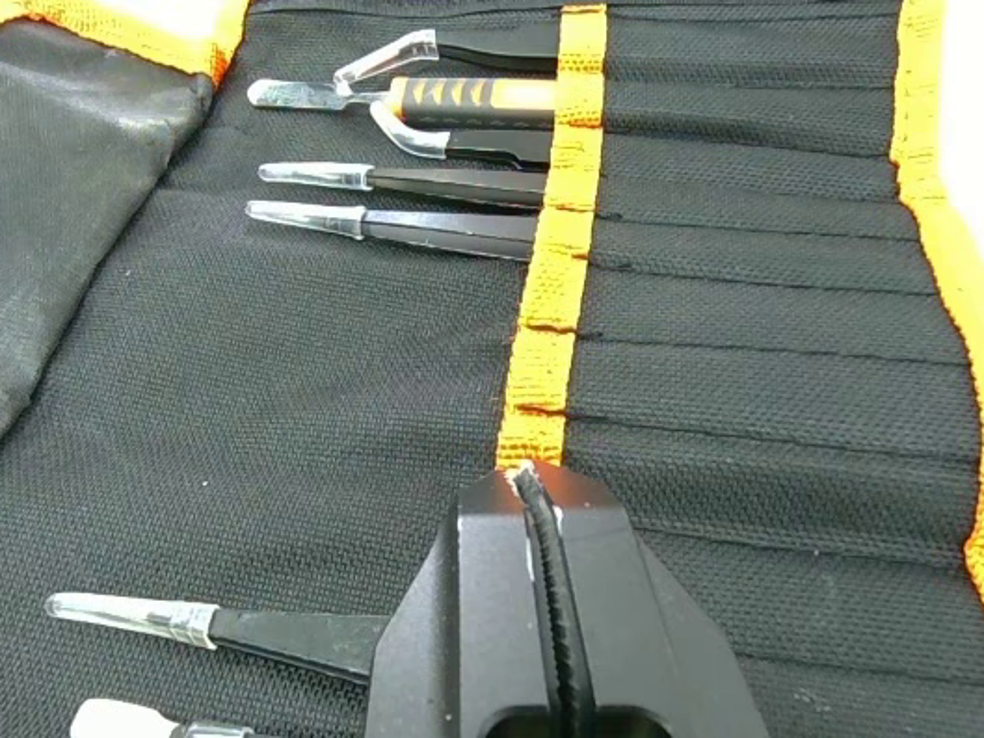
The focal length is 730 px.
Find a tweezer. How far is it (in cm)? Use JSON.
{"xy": [464, 184], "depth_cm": 15.0}
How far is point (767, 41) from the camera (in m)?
0.164
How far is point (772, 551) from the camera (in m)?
0.102
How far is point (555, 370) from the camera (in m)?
0.117
